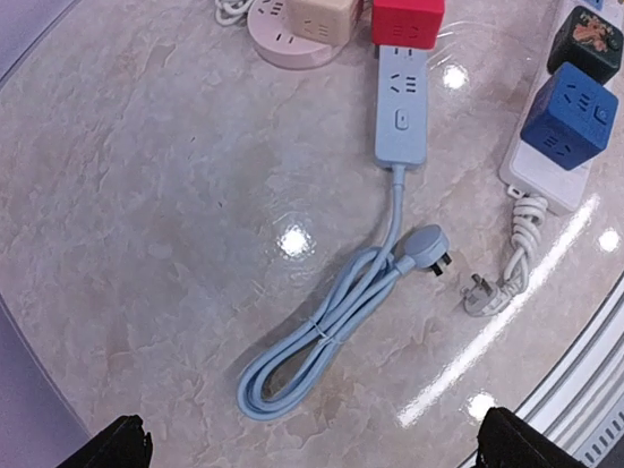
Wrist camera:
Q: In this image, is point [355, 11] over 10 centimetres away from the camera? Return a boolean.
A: true
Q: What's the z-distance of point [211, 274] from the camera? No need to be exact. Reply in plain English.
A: 35 centimetres, roughly.
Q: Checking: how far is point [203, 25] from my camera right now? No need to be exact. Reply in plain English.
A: Depth: 39 centimetres.
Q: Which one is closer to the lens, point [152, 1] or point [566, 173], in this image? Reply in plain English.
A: Should be point [566, 173].
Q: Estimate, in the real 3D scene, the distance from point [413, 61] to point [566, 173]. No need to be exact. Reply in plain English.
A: Somewhere around 17 centimetres.
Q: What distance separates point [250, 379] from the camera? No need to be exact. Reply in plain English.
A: Estimated at 31 centimetres.
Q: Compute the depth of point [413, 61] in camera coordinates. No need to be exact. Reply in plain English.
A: About 33 centimetres.
